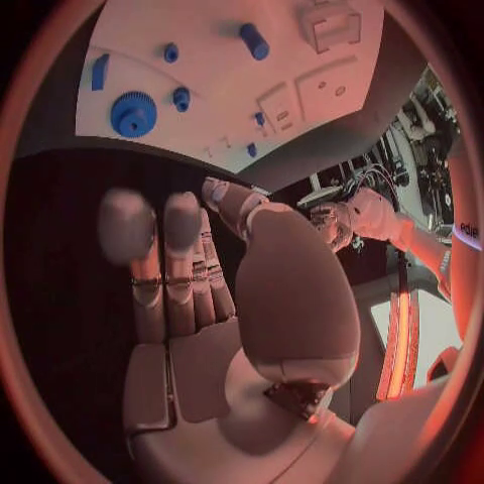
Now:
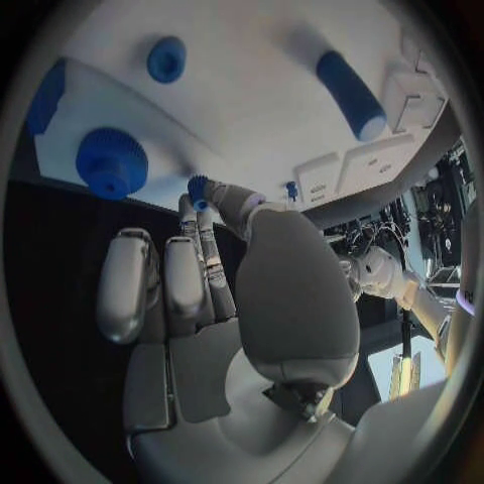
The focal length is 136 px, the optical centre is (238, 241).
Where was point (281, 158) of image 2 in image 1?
[244, 93]
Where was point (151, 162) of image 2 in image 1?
[159, 107]
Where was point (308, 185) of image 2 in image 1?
[272, 111]
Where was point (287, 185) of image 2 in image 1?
[256, 115]
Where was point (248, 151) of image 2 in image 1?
[219, 91]
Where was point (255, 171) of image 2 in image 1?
[228, 106]
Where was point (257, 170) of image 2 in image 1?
[229, 105]
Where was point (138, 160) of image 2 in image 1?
[152, 107]
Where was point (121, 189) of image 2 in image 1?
[141, 125]
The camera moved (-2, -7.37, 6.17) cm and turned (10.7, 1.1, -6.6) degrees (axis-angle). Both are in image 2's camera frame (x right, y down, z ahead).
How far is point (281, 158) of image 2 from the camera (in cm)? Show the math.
Same point in image 1: (244, 93)
Lens distortion: too large to triangulate
Depth by eye: about 12.2 cm
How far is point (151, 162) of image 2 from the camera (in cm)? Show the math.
Same point in image 1: (159, 107)
Lens distortion: too large to triangulate
Depth by eye: about 9.3 cm
